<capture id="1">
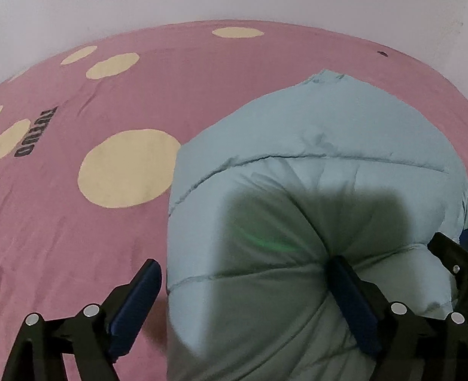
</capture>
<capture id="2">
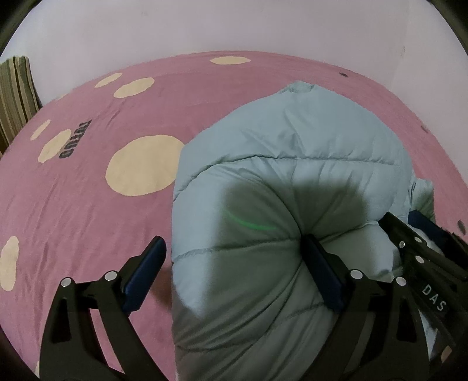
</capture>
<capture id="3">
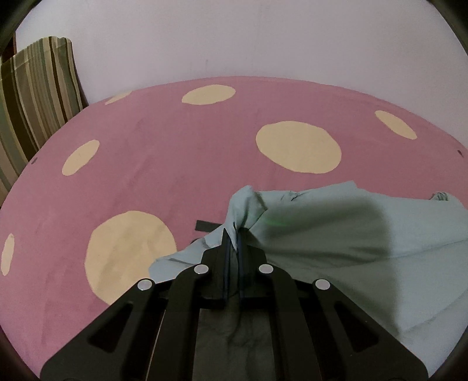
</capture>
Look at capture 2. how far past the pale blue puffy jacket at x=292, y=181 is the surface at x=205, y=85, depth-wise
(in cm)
19.0
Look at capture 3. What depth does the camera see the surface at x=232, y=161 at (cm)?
18.2
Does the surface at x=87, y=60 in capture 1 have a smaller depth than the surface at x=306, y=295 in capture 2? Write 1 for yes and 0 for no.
0
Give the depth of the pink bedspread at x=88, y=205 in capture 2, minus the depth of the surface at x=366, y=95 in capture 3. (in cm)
-14.8
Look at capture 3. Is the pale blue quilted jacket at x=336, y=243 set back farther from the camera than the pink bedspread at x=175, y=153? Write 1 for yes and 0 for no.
0
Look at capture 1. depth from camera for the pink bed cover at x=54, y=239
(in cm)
14.3
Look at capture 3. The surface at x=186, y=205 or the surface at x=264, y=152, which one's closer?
surface at x=186, y=205
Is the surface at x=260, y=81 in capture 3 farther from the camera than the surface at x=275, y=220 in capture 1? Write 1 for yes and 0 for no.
1
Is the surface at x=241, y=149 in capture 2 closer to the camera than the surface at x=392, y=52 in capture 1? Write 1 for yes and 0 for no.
1
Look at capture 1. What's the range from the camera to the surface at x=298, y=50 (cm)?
34.8
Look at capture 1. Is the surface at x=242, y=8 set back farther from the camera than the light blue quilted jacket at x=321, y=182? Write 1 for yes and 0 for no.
1
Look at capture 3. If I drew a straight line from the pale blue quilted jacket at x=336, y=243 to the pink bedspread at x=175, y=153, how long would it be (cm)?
18.9
